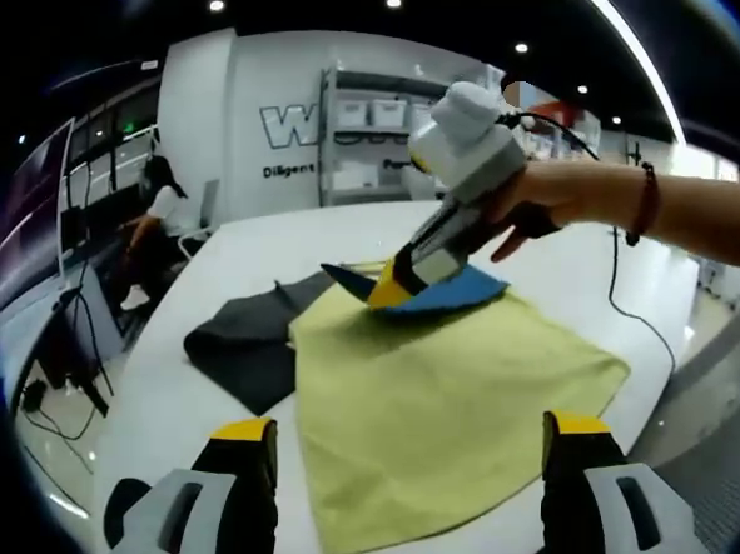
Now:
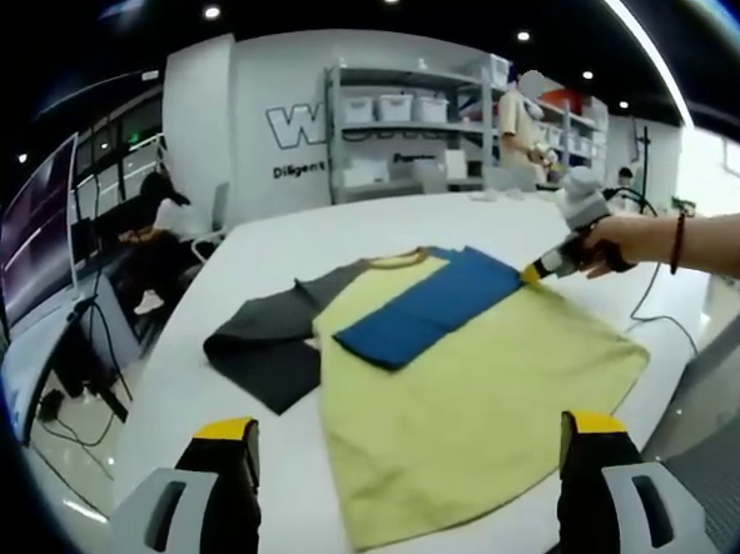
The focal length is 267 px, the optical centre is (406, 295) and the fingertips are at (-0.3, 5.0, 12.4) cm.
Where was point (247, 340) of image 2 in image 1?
[227, 340]
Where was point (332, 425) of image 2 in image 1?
[307, 429]
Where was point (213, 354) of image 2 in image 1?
[194, 352]
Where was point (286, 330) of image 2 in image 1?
[265, 332]
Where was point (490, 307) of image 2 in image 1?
[465, 315]
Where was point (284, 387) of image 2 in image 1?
[263, 388]
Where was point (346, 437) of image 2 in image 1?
[321, 441]
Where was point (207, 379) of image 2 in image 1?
[187, 377]
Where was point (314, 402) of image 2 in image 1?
[292, 404]
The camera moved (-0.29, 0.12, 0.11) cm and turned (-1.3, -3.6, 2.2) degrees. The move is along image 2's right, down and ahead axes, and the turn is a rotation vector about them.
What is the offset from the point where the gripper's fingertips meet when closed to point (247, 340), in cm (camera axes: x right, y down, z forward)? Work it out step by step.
Match in image 1: (227, 340)
Lens distortion: too large to triangulate
Depth ≈ 26.9 cm
Right of the camera ≈ -18.6 cm
Down from the camera ≈ 5.2 cm
From the fingertips = (right, down, depth) − fingertips = (-18.6, 5.2, 26.9) − (-0.3, 5.0, 12.4) = (-18.3, 0.2, 14.5) cm
Would closing now pinch that exact spot? no
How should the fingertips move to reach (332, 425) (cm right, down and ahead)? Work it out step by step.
Match in image 1: (307, 429)
Lens distortion: too large to triangulate
Depth ≈ 19.2 cm
Right of the camera ≈ -6.0 cm
Down from the camera ≈ 10.5 cm
From the fingertips = (right, down, depth) − fingertips = (-6.0, 10.5, 19.2) − (-0.3, 5.0, 12.4) = (-5.7, 5.5, 6.8) cm
Would closing now pinch that exact spot? no
